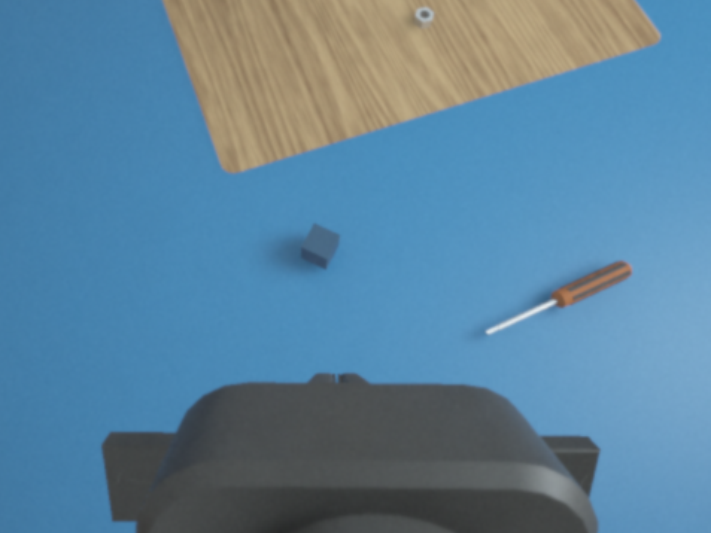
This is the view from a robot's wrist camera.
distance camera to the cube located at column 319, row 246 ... 360 mm
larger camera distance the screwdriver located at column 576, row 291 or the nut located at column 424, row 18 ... the nut
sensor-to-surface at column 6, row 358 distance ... 325 mm
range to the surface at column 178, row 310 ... 352 mm
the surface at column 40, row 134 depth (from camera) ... 395 mm
